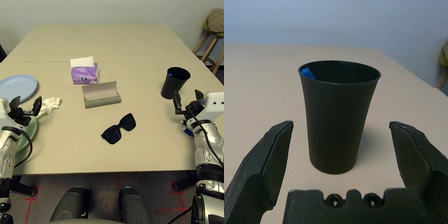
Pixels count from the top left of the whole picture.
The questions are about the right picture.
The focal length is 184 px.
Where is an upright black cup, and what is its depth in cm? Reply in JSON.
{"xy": [335, 121], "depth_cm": 17.2}
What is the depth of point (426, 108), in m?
0.371
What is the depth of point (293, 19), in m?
1.163
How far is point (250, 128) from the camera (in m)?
0.280
